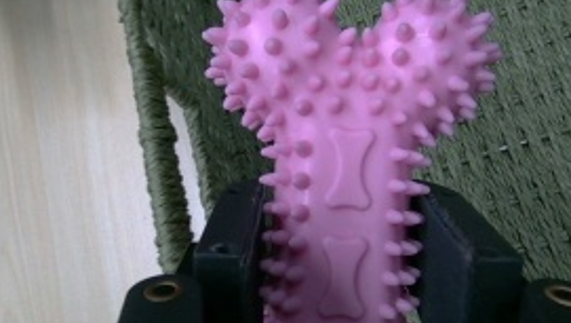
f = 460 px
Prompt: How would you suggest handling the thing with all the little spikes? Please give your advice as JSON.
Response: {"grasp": "hold it around the narrow middle section", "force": "gentle but firm", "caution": "the spikes may make the contact uneven, so check the grip before lifting"}

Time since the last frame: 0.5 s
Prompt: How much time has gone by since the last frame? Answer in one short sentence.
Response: It has been 0.5 s since the last frame.

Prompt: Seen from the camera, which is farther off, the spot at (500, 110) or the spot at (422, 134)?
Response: spot at (500, 110)

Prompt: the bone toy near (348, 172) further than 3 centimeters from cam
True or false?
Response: True.

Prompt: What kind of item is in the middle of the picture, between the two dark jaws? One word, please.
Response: Toy

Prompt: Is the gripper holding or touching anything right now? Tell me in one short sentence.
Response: It has a pink spiky bone-shaped toy between its black jaws.

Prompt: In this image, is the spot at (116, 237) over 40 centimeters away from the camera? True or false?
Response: False.

